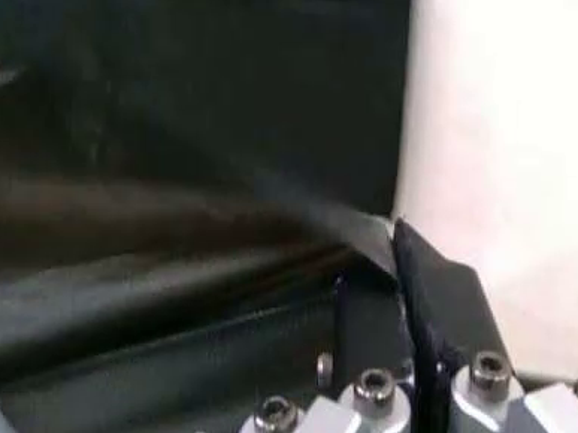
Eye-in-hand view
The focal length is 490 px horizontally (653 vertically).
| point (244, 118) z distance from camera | 35.5cm |
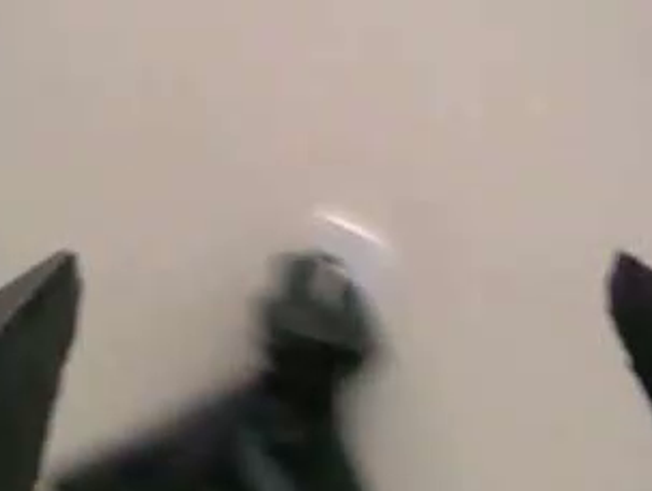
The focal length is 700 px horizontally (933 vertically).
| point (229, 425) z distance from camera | 45.5cm |
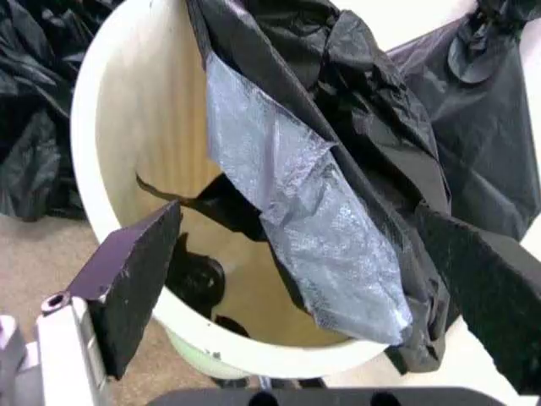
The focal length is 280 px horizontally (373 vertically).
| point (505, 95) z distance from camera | 33.7cm |
